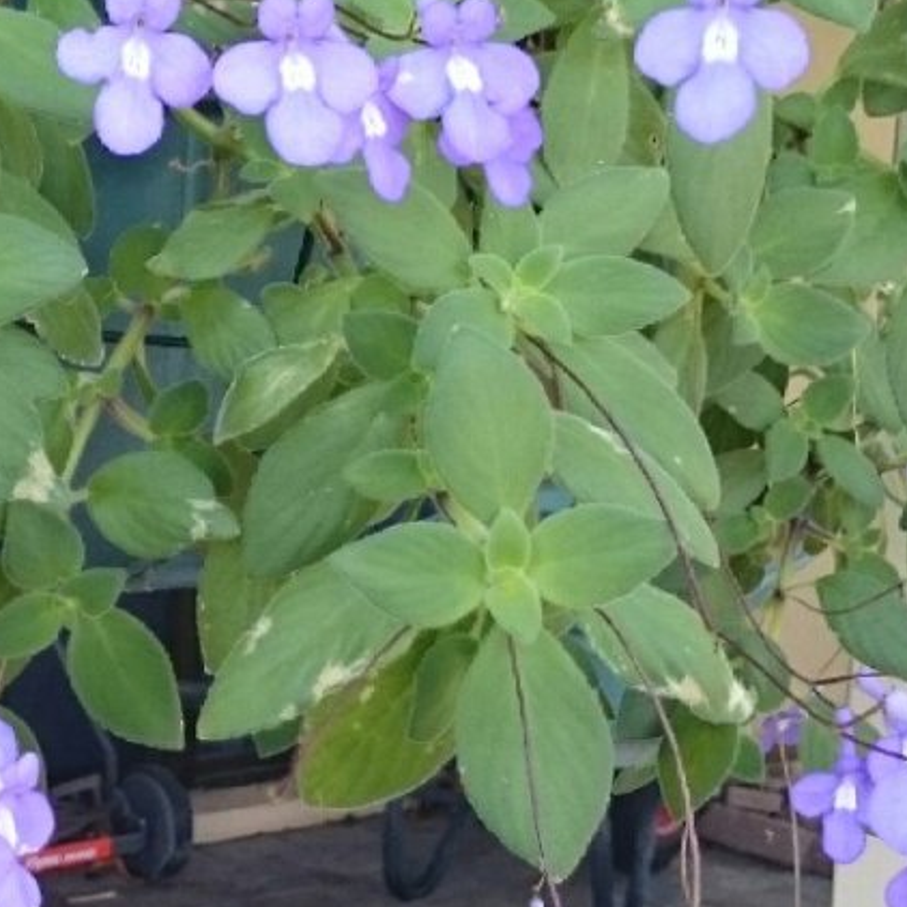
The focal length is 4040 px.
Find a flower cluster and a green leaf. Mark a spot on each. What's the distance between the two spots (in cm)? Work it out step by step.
Flower cluster: pixel (321, 84), depth ~ 92.5 cm
Green leaf: pixel (534, 751), depth ~ 88.7 cm
Offset in the image plane ~ 15.7 cm
Depth offset = 92.5 - 88.7 = 3.8 cm
Total distance = sqrt(offset in the image plane**2 + depth offset**2) = sqrt(15.7**2 + 3.8**2) = 16.2 cm
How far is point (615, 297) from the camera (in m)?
0.954
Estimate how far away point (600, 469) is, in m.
0.924
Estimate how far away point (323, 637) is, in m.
0.928
